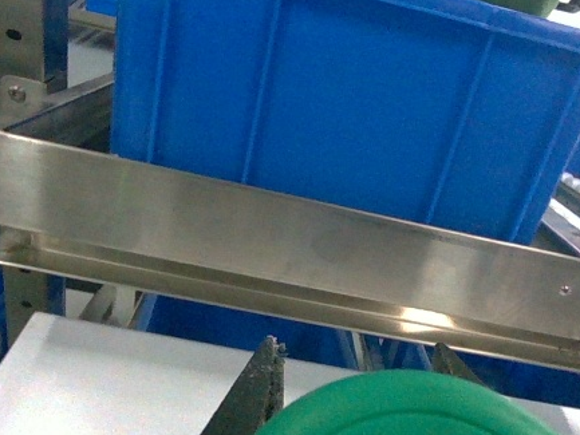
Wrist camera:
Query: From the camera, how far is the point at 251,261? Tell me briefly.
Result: 39.3 cm from the camera.
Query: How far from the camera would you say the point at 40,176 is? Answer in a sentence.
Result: The depth is 37.6 cm.
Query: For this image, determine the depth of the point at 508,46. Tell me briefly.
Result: Somewhere near 34.7 cm.
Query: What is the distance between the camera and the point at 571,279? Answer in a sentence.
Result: It's about 39.9 cm away.
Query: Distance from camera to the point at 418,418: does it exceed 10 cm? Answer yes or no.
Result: no
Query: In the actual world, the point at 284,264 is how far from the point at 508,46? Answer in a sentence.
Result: I'd say 21.1 cm.
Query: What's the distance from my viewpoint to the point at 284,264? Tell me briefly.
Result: About 39.3 cm.
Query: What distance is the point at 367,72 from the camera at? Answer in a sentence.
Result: It's 35.3 cm away.
